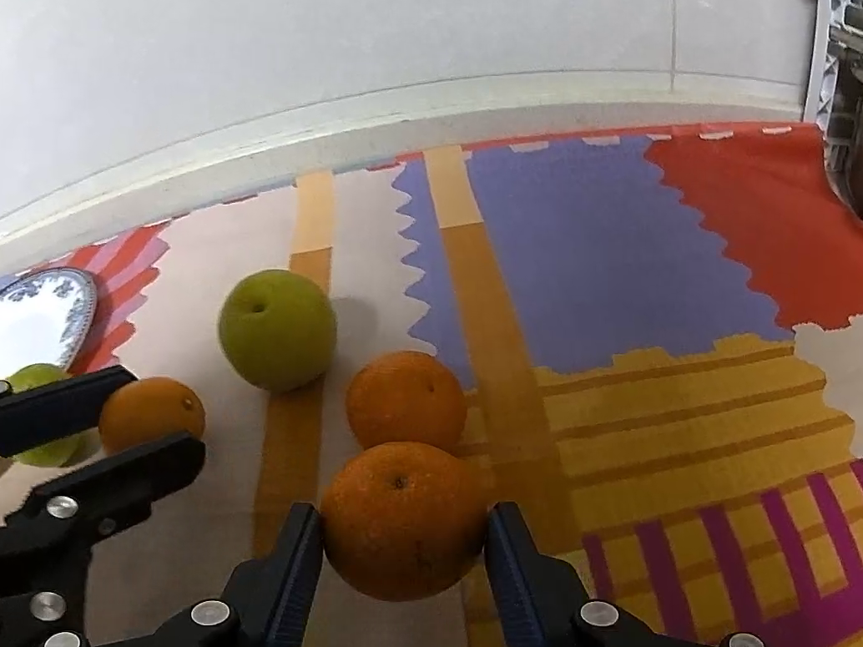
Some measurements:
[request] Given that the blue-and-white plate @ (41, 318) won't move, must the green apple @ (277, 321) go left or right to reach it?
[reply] left
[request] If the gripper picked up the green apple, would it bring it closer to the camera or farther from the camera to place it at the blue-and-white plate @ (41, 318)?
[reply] farther
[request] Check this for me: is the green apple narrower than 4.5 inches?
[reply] yes
